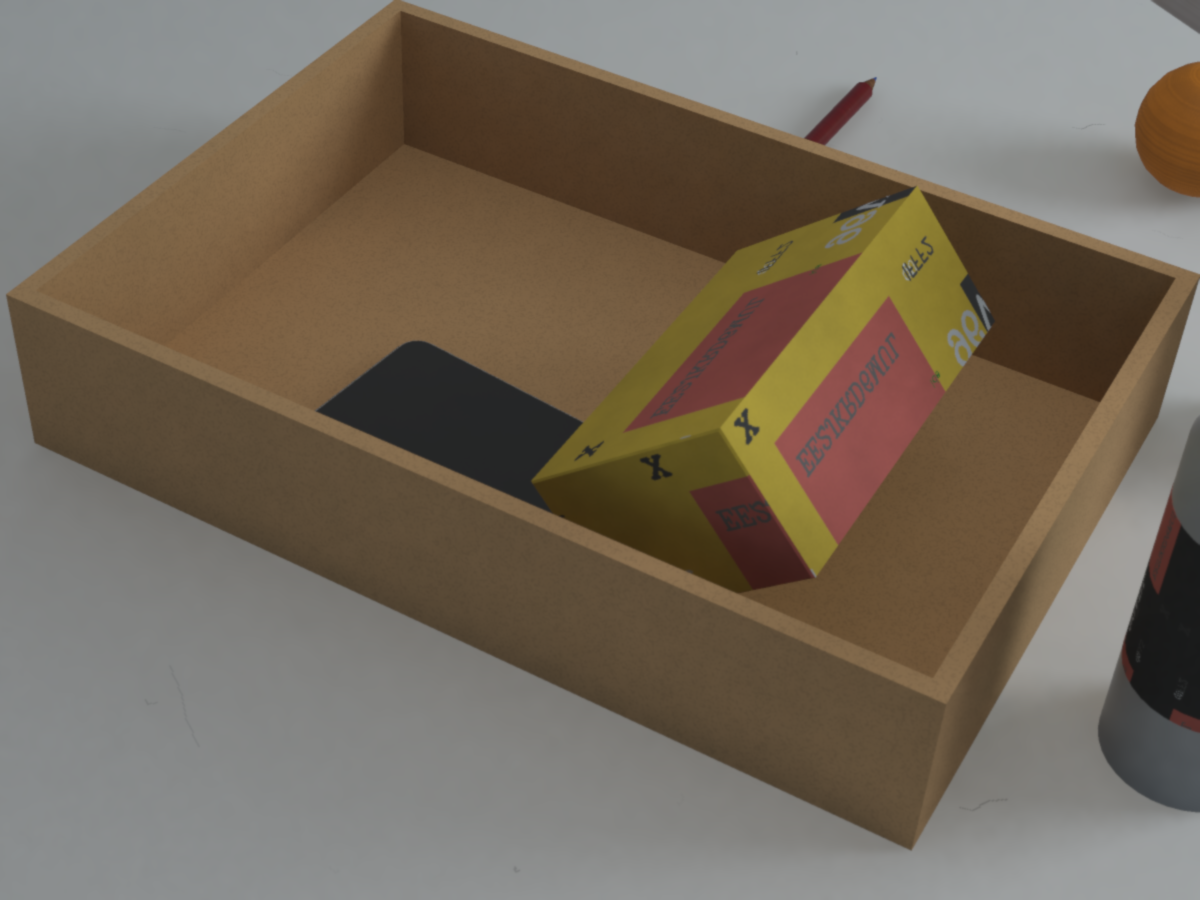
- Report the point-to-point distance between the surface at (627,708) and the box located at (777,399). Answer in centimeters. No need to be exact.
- approximately 12 cm
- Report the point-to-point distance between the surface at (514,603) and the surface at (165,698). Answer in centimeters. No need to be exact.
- approximately 13 cm
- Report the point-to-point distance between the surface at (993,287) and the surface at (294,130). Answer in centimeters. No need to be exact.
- approximately 31 cm
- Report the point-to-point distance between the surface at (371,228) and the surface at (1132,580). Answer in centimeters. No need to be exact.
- approximately 37 cm
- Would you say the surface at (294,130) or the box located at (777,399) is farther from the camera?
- the surface at (294,130)
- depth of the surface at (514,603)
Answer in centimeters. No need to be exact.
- approximately 72 cm
